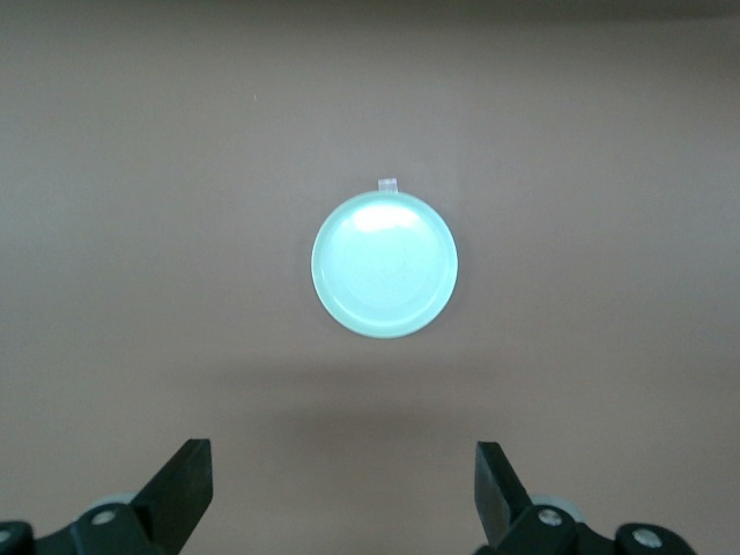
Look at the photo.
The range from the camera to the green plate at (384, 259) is 58 cm.
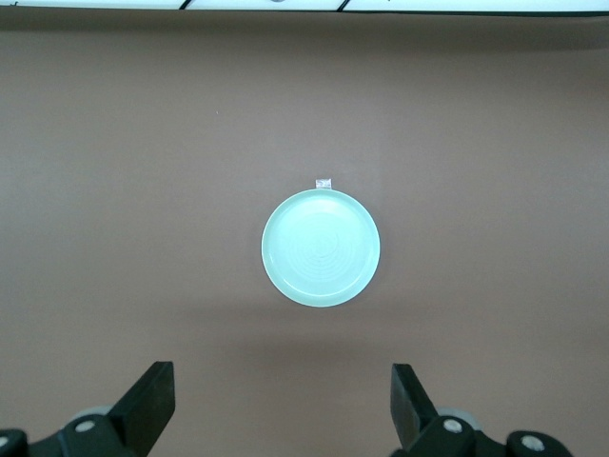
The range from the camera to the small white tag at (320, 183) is 59 cm.
